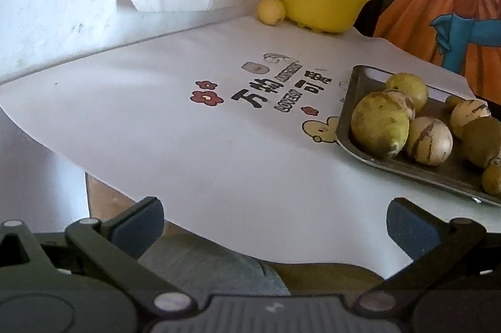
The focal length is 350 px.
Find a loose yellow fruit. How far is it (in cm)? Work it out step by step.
Position in the image: (271, 10)
Edges: (256, 11), (285, 11)
Size in pixels = 285 - 256 = 29 px
Actual size: about 5.6 cm
Distance = focal length * actual size / size in pixels = 350 * 5.6 / 29 = 67.6 cm
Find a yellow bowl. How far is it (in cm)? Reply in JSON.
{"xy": [322, 7], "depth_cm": 67.0}
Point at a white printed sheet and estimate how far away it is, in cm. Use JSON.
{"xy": [197, 138], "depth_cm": 26.1}
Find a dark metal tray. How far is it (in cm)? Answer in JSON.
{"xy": [357, 82], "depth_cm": 44.9}
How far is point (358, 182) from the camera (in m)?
0.258
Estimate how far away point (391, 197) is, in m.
0.249
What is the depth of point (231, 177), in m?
0.231
